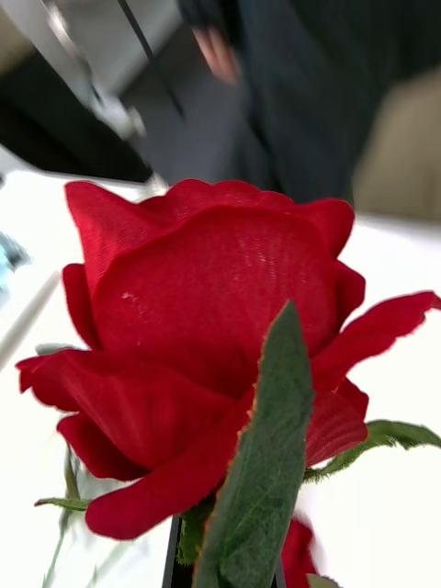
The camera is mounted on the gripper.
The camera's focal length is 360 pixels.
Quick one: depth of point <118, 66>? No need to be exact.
~2.4 m
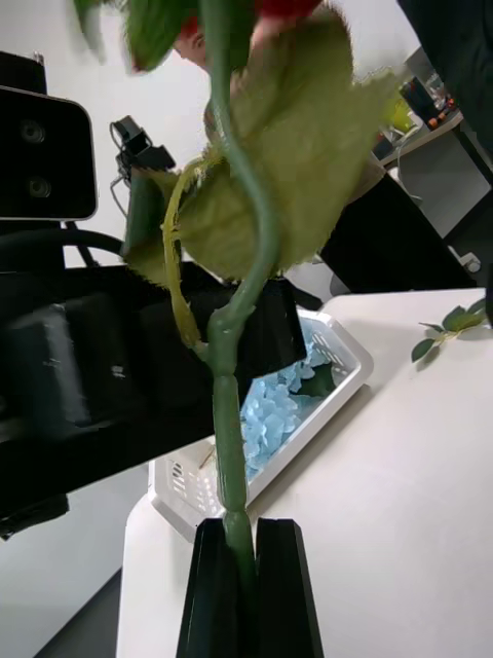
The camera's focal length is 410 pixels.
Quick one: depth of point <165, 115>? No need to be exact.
~2.0 m
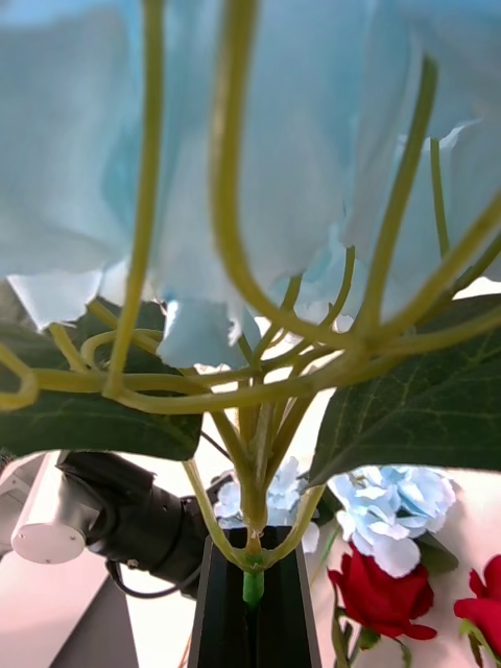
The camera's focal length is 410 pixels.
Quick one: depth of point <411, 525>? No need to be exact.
~0.3 m
